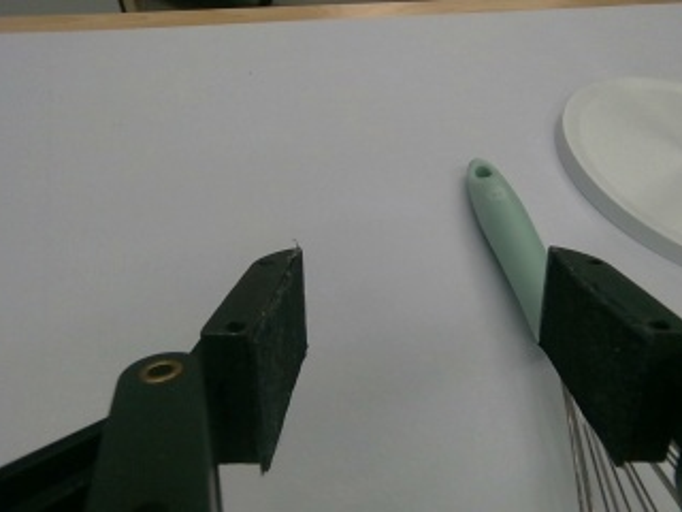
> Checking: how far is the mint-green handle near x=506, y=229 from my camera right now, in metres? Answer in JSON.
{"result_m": 0.228}
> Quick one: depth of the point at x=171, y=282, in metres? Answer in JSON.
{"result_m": 0.225}
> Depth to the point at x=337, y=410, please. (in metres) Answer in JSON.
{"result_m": 0.189}
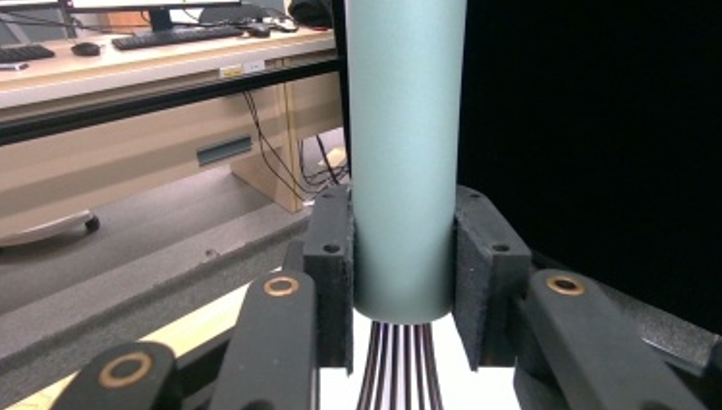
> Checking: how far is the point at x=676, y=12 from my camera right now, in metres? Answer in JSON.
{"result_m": 0.611}
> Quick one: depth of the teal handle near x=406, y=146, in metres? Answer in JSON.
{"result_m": 0.080}
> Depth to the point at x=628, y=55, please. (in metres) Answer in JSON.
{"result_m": 0.672}
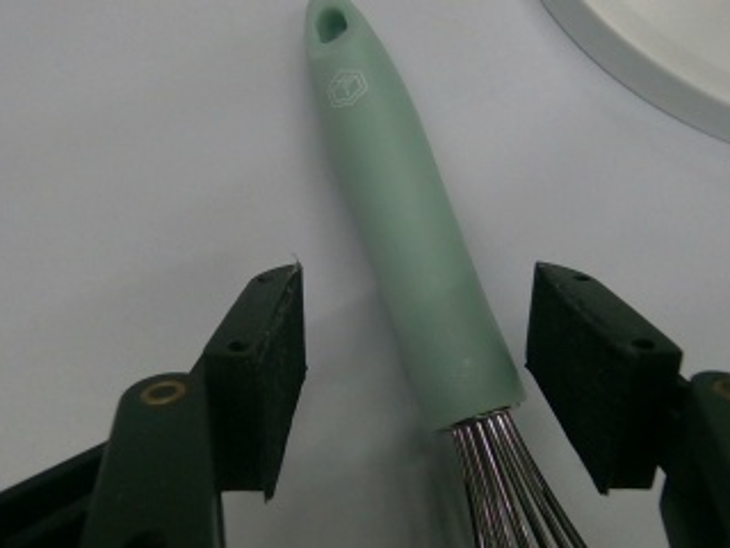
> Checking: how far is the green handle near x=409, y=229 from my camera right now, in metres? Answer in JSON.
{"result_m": 0.113}
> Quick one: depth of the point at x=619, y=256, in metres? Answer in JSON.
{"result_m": 0.136}
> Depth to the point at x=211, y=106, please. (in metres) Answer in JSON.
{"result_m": 0.150}
